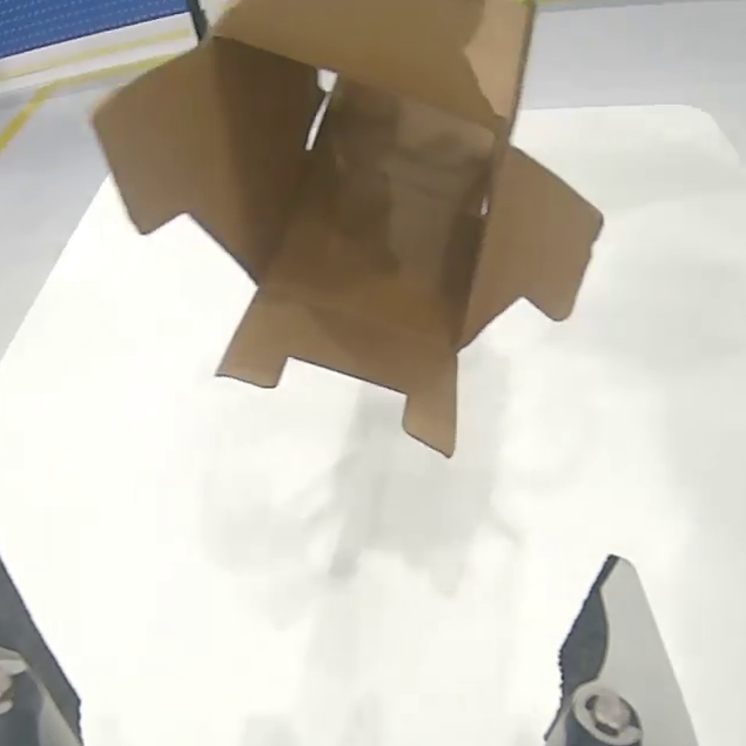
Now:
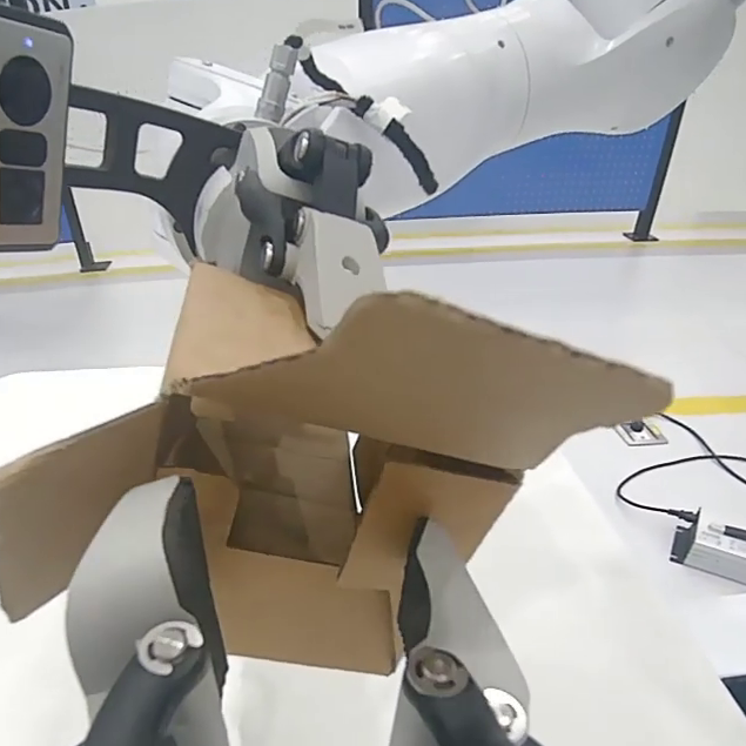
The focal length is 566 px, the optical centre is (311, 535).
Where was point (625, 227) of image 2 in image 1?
out of view
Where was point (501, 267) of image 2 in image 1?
[712, 8]
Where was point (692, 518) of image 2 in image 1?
out of view
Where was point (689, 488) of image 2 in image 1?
out of view
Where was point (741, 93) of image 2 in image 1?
out of view
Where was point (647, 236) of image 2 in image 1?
out of view
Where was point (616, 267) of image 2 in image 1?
out of view
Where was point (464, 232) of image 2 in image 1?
out of view
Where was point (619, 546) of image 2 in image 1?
out of view
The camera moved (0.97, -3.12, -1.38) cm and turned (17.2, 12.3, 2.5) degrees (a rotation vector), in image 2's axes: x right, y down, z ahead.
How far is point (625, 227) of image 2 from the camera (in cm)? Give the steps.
Match in image 1: out of view, so can't triangulate
Depth by eye: about 300.1 cm
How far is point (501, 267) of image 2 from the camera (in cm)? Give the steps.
Match in image 1: (712, 8)
Lens distortion: too large to triangulate
Depth by eye: about 268.9 cm
